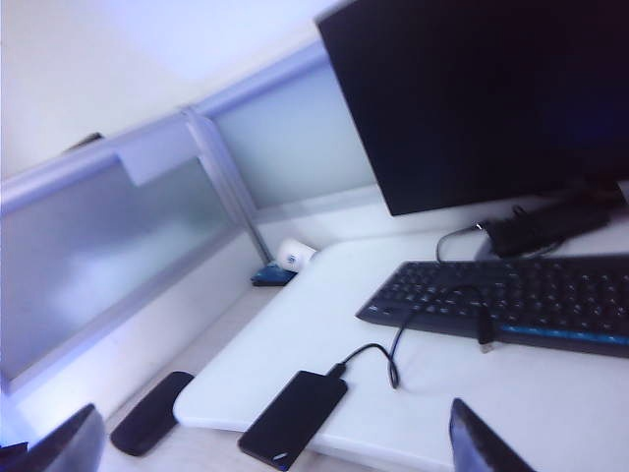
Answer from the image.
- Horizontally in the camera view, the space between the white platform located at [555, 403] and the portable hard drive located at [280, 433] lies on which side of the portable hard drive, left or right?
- Right.
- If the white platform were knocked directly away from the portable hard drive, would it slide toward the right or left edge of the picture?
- Right.
